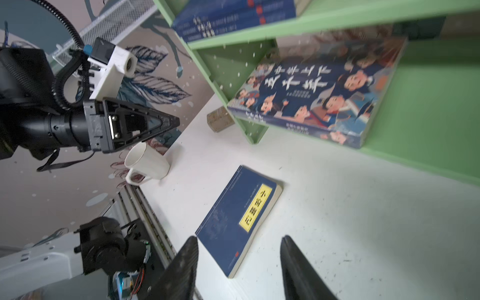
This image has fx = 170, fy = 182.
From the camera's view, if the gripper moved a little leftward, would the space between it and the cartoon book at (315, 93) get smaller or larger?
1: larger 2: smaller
1
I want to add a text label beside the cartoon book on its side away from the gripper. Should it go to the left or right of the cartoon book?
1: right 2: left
1
